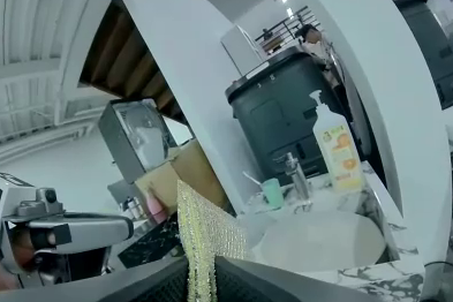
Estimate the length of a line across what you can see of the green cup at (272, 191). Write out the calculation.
Actual size ≈ 11.2 cm
Endpoints: (268, 179), (278, 208)
Apparent size = √((278 − 268)² + (208 − 179)²) = 31 px
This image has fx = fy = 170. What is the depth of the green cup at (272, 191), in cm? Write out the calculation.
Distance from the camera = focal length × actual size ÷ apparent size = 170 × 11.2 ÷ 31 = 61.4 cm
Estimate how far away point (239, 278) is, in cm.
7.5
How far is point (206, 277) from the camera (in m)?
0.094
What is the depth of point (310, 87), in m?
0.741
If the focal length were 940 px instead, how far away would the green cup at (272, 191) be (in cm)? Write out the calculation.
Distance from the camera = focal length × actual size ÷ apparent size = 940 × 11.2 ÷ 31 = 339.6 cm
